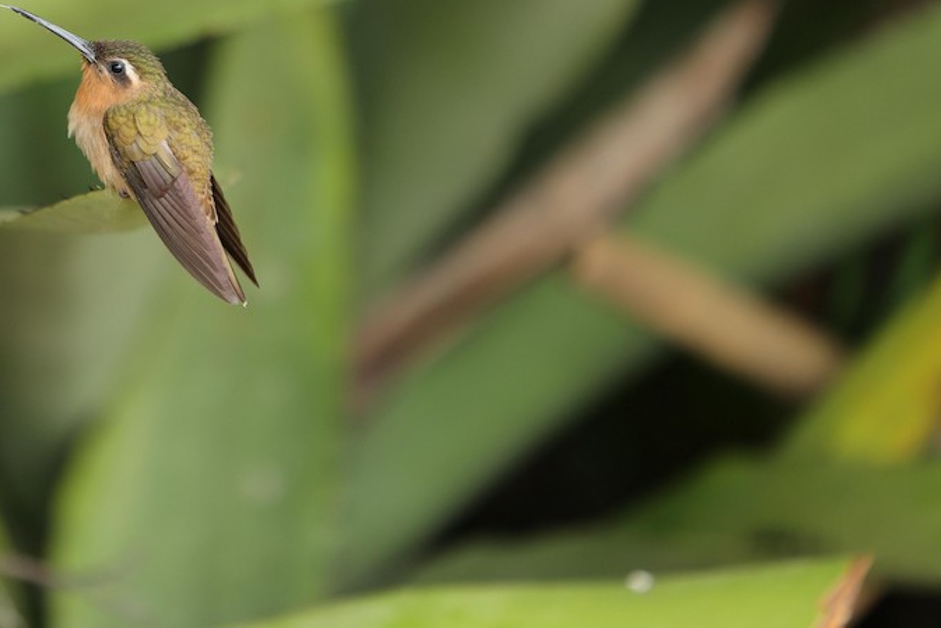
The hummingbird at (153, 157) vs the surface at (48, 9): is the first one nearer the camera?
Yes
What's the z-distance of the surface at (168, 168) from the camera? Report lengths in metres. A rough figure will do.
Around 0.60 m
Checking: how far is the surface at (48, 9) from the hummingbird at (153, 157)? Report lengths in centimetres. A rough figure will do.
Around 30 cm
